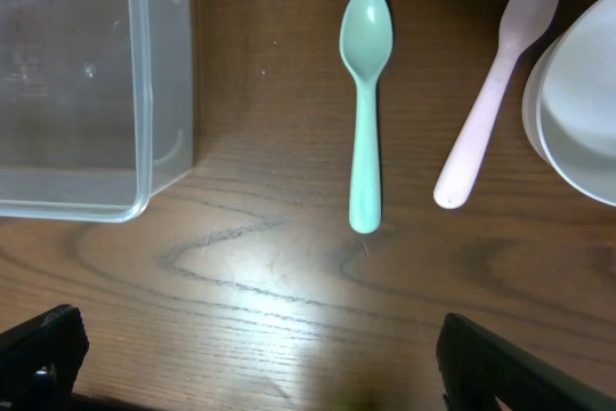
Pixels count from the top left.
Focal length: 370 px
For alignment with the container at pixel x=45, y=83, would you move the gripper left or right?
Answer:
Left
Along the approach vector, what's the offset from the TCP to the white cup at pixel x=574, y=89?
Answer:
162 millimetres
Say the depth of the container at pixel x=45, y=83.
Answer:
298 millimetres
Would lining up on the mint spoon at pixel x=366, y=32 mean heading right? Write 1 for yes and 0 for no.
Answer:
1
How far forward until the jaws are level with the pink spoon at pixel x=458, y=182?
Answer:
157 millimetres
